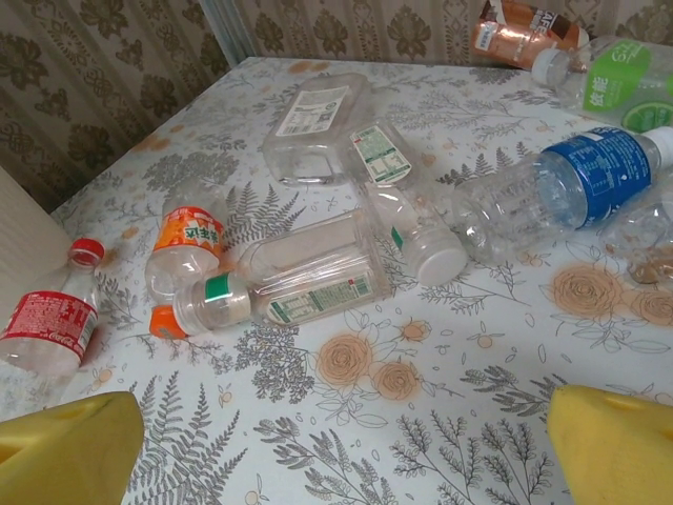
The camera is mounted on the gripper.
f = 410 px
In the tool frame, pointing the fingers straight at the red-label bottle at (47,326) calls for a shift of 9.3in left and 4.8in down.
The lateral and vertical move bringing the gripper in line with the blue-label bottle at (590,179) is 6.4in right and 0.1in up.
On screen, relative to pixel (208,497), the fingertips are higher.
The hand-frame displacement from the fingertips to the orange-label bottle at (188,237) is 5.1in left, 2.7in down and 10.2in forward.
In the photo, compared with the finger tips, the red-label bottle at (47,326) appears higher.
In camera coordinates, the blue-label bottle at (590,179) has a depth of 10.4in.
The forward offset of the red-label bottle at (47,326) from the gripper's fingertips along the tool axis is 8.0in.
